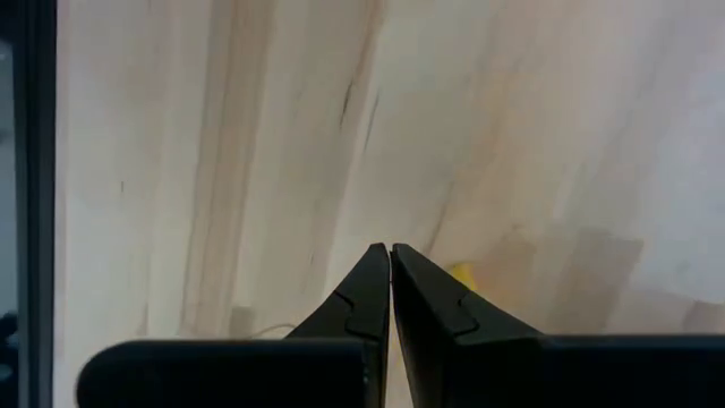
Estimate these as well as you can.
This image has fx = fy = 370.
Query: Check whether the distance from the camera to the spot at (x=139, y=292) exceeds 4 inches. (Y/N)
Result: Y.
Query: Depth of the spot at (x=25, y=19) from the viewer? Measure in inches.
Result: About 6.4 inches.
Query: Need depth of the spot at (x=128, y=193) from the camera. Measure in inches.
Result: About 7.0 inches.
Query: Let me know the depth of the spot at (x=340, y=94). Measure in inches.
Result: About 6.2 inches.
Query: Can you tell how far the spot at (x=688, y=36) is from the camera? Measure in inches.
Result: About 5.5 inches.
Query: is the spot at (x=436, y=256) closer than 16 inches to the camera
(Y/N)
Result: Y.
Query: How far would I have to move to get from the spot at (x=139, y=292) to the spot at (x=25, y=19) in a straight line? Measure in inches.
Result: About 5.3 inches.
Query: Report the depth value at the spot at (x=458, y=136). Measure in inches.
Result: About 6.2 inches.
